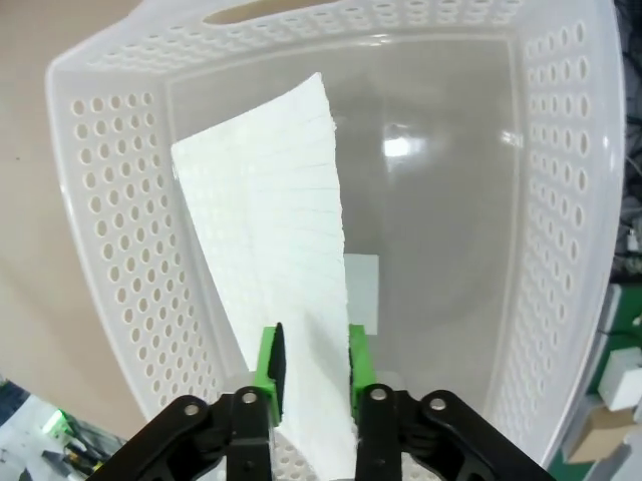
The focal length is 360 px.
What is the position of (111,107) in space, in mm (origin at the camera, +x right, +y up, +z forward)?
(-104, 71, 150)

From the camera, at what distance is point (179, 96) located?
0.598ft

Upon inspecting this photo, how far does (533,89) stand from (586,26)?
0.053 metres

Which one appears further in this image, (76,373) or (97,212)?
(76,373)

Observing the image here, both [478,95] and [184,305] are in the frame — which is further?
[184,305]

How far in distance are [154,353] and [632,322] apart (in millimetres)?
1190

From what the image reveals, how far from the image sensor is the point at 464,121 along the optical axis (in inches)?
5.92

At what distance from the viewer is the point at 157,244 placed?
0.627ft

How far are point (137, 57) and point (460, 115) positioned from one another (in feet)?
0.483

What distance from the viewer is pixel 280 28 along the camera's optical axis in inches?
5.12

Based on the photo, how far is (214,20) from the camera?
11.2cm

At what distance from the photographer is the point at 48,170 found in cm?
23.5

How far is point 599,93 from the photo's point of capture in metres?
0.077

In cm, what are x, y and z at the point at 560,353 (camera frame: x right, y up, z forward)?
(8.9, -3.8, 11.1)

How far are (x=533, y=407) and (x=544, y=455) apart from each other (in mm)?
24

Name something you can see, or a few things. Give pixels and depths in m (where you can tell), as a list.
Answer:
- paper [266,230]
- white perforated basket [101,200]: 0.152 m

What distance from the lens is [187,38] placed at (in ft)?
0.399

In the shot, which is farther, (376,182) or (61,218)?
(61,218)
